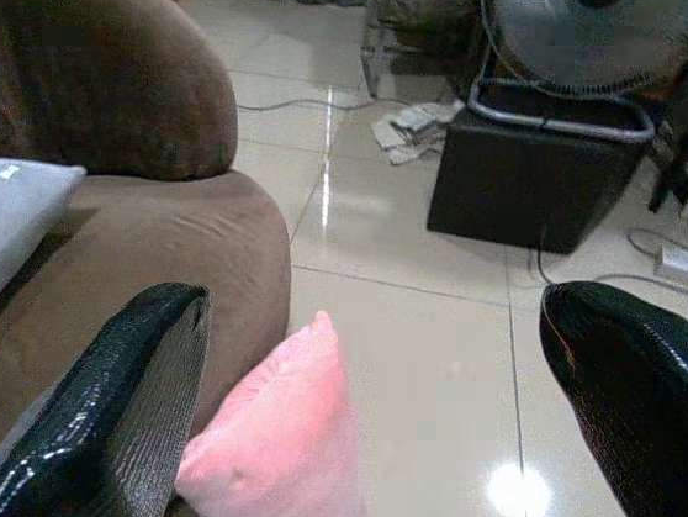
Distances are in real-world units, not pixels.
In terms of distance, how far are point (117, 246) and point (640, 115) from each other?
1.088 meters

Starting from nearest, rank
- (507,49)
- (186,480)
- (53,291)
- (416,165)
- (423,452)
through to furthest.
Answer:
(186,480)
(53,291)
(423,452)
(507,49)
(416,165)

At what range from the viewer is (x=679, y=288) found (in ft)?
3.897

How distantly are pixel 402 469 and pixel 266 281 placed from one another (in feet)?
1.396

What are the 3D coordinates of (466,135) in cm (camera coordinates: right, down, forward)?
(27.2, -27.3, 112.4)

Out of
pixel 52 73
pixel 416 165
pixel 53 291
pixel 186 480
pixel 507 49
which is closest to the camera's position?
pixel 186 480

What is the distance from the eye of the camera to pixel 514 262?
1.238 meters

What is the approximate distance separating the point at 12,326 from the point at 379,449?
0.597 meters

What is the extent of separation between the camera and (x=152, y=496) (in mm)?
74

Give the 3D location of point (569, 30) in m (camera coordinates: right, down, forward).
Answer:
(0.443, -0.449, 0.999)

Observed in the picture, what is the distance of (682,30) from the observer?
949mm

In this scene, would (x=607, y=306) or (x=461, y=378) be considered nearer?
(x=607, y=306)

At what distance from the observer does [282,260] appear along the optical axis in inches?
28.83

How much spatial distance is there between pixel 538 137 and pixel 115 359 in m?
1.143

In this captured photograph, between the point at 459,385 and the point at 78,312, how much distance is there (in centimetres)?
68.9

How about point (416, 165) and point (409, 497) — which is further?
point (416, 165)

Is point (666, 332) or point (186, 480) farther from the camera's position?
point (186, 480)

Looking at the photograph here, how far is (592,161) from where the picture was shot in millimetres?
1078

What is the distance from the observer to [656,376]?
0.069 metres

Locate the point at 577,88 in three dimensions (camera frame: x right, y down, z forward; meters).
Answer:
(0.497, -0.362, 1.080)

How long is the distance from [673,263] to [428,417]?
0.745 metres

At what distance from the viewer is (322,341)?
62.9 centimetres

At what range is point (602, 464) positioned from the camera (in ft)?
0.280
